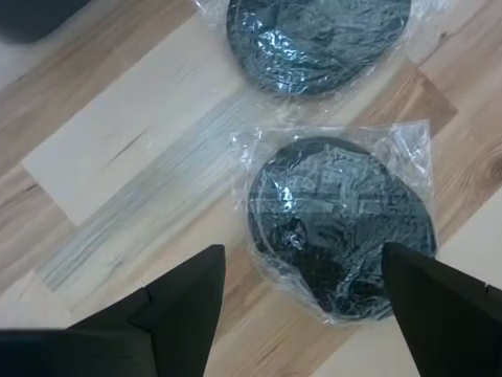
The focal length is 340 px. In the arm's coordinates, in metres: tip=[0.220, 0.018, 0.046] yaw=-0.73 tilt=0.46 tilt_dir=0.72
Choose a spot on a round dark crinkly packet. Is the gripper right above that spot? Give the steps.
Round dark crinkly packet: at (337, 224)
Spot straight below the gripper: (291, 243)
Error right in the picture: about 0.023 m
Error up in the picture: about 0.009 m
Picture right, in the arm's axes = (cos(yaw), sin(yaw)) = (cos(-0.73), sin(-0.73)) = (0.745, -0.667)
Picture up, in the arm's axes = (-sin(yaw), cos(yaw)) = (0.667, 0.745)
Move = error right * picture right + error up * picture up = 0.023 * (0.745, -0.667) + 0.009 * (0.667, 0.745) = (0.023, -0.009) m
Goal = tip + move = (0.220, 0.018) + (0.023, -0.009) = (0.243, 0.009) m
Distance to move = sqrt(0.023^2 + (-0.009)^2) = 0.025 m
Lined up (within 0.02 m)? 0.025 >= 0.02, so no
